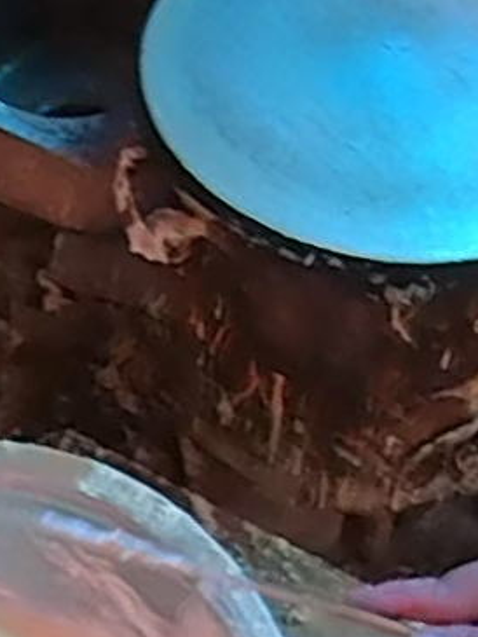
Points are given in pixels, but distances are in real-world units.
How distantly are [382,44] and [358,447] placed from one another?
361 millimetres

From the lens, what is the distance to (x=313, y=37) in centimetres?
76.9

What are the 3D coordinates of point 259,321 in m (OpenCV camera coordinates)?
(0.016, 0.002, 0.811)

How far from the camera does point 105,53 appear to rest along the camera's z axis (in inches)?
49.54

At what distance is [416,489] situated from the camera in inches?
39.60

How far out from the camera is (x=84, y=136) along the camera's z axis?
94.7cm

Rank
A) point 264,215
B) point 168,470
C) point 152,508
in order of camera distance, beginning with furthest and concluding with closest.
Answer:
1. point 168,470
2. point 152,508
3. point 264,215

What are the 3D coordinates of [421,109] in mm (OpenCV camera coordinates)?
(132, -151, 725)

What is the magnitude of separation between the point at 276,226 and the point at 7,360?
62.8cm

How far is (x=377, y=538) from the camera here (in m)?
1.370

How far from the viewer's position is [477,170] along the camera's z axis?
0.709 metres

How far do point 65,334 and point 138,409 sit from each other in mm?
119

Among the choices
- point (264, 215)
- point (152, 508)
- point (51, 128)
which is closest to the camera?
point (264, 215)

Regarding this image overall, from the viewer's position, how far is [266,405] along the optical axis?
90.1 centimetres

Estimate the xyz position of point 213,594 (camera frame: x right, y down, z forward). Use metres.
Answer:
(-0.016, 0.187, 0.738)

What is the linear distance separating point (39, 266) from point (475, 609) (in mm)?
800

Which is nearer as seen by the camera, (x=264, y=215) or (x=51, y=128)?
(x=264, y=215)

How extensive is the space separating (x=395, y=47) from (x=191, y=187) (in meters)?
0.197

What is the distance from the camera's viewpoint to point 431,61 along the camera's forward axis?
74.6 centimetres

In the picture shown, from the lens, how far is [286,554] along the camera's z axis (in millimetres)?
934

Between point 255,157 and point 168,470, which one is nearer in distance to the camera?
point 255,157

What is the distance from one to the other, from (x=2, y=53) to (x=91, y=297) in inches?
13.79
